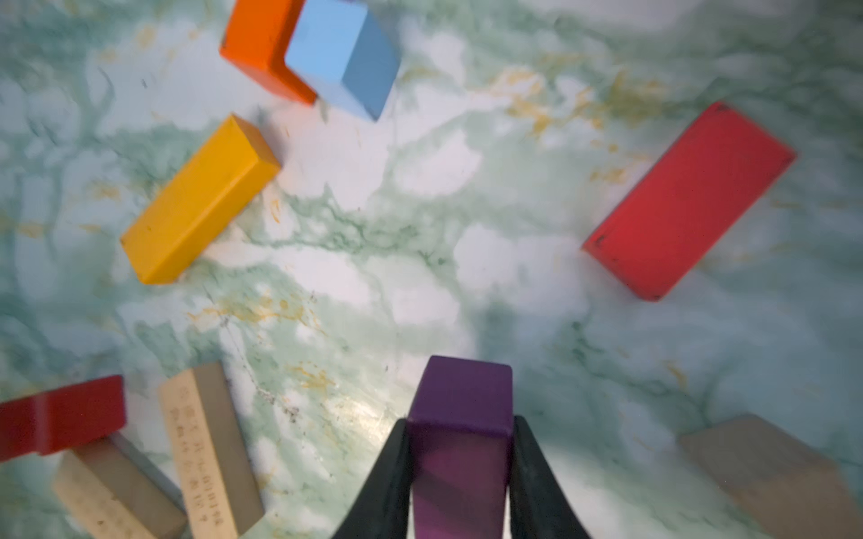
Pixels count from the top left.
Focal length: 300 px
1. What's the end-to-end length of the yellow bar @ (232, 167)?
9.1 cm
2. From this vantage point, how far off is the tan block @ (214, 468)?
13.5 cm
